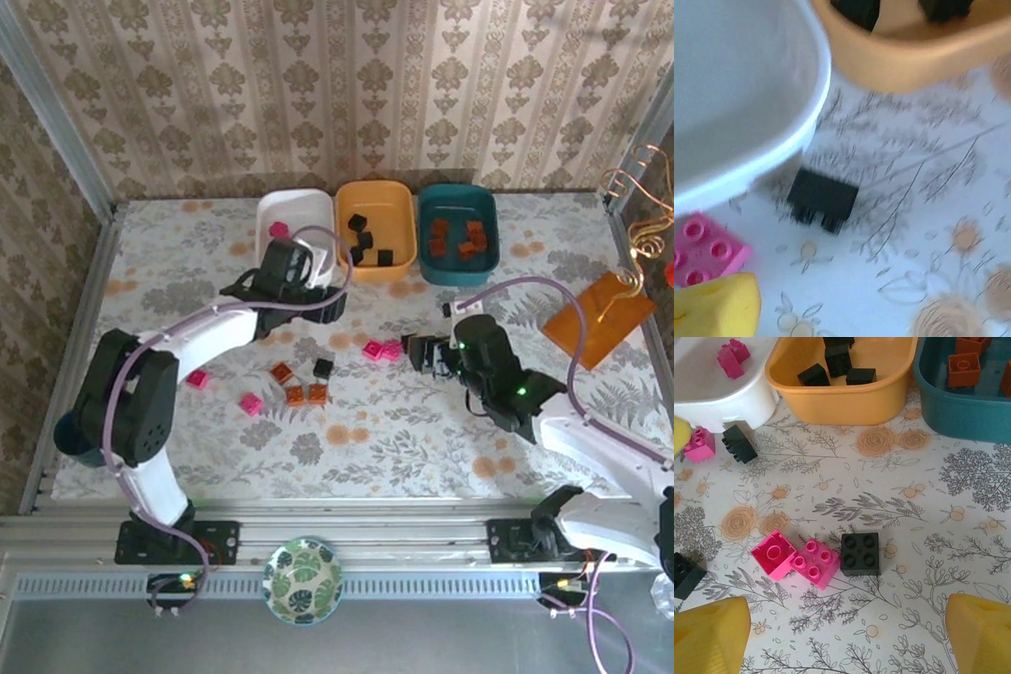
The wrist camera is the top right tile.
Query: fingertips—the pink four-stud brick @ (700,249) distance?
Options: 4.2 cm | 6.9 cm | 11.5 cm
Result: 11.5 cm
